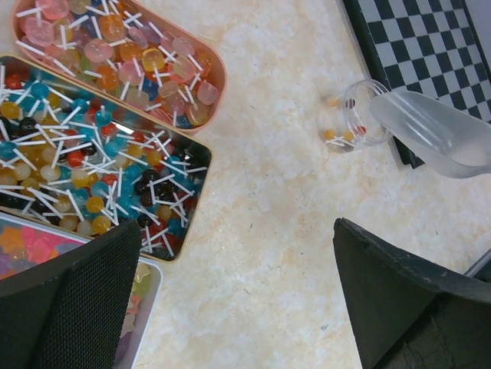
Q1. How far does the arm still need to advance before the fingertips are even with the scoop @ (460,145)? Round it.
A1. 13 centimeters or so.

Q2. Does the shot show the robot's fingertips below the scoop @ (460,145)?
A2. Yes.

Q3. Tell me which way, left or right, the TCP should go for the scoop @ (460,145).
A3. Confirmed: right.

